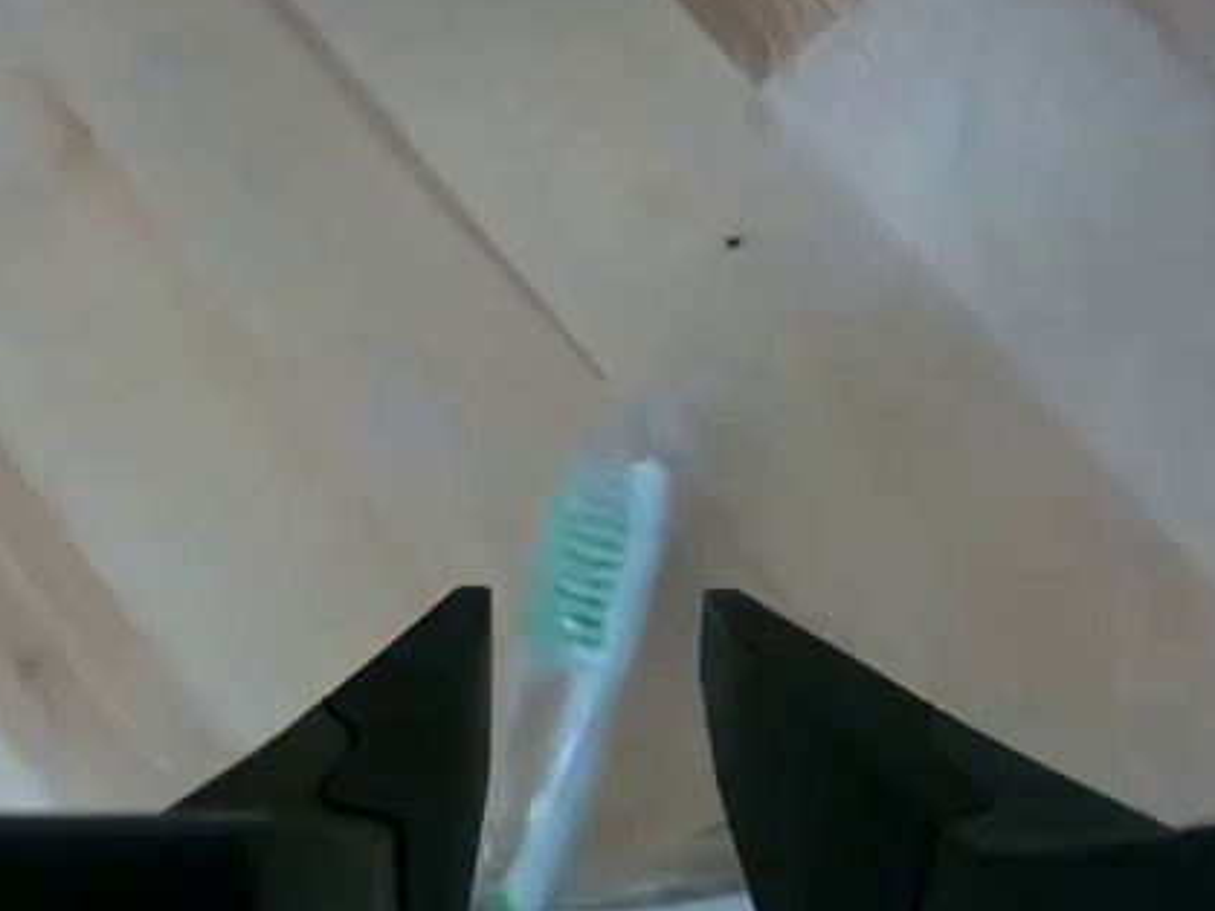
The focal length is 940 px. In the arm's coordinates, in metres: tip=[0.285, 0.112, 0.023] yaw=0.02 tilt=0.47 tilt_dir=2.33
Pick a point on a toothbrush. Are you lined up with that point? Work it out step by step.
Toothbrush: pixel (607, 520)
Spot straight below the gripper: (647, 584)
Gap right in the picture ≈ -0.007 m
Gap up in the picture ≈ 0.009 m
Picture right, in the arm's axes = (cos(yaw), sin(yaw)) = (cos(0.02), sin(0.02)) = (1.000, 0.020)
Picture up, in the arm's axes = (-sin(yaw), cos(yaw)) = (-0.020, 1.000)
Move = gap right × picture right + gap up × picture up = -0.007 × (1.000, 0.020) + 0.009 × (-0.020, 1.000) = (-0.007, 0.009) m
Goal = tip + move = (0.285, 0.112) + (-0.007, 0.009) = (0.278, 0.121) m
Length of the move = √((-0.007)² + 0.009²) = 0.011 m
Lined up (within 0.02 m)? 0.011 < 0.02, so yes
